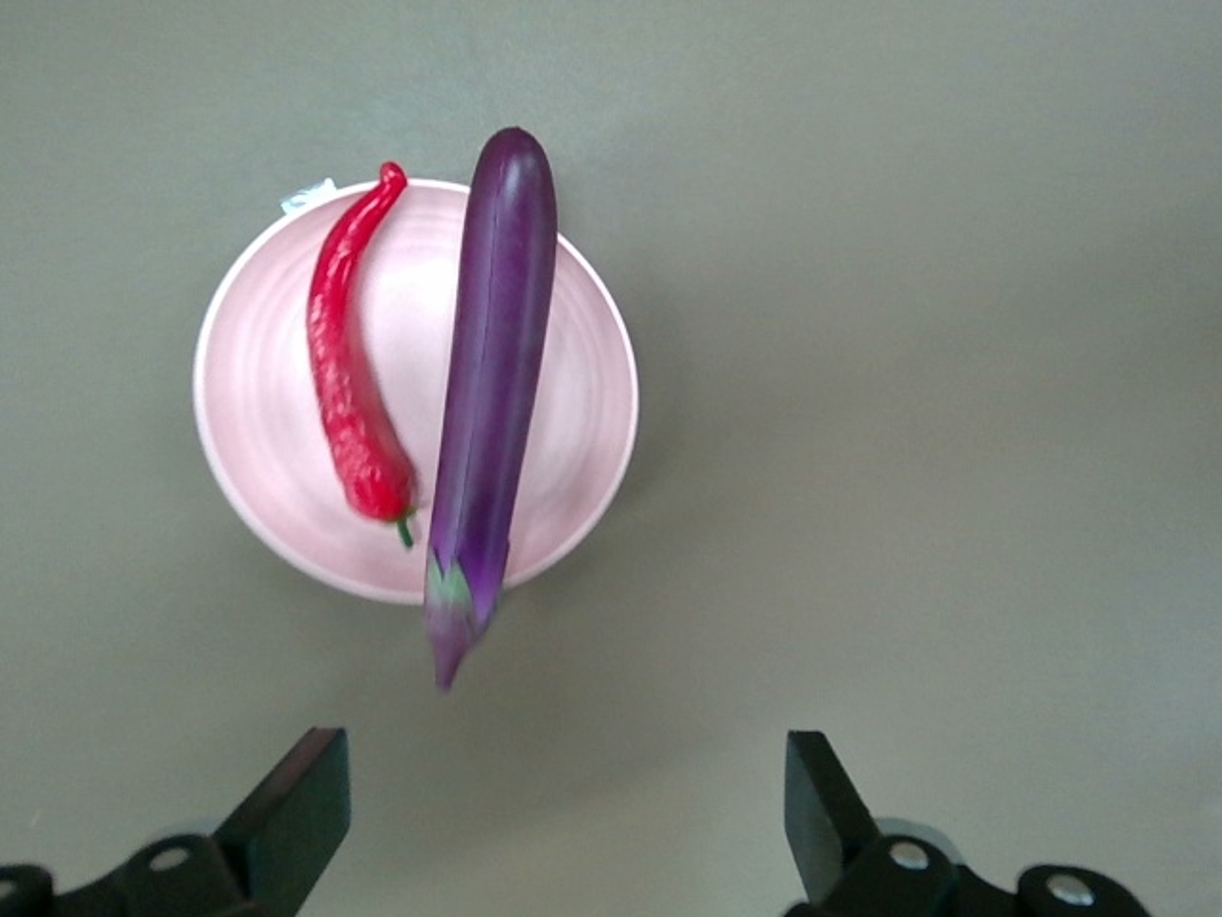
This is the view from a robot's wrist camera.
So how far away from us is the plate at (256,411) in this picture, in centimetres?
That's 33.9 centimetres.
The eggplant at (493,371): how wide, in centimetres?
The eggplant at (493,371): about 3.7 centimetres.
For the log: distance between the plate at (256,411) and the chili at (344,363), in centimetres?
Around 5.2 centimetres.
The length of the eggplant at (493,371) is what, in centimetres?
It's about 23.6 centimetres long.
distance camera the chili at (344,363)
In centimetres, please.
32.4 centimetres or so.
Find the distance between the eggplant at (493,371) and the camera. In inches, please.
Looks like 12.1 inches.
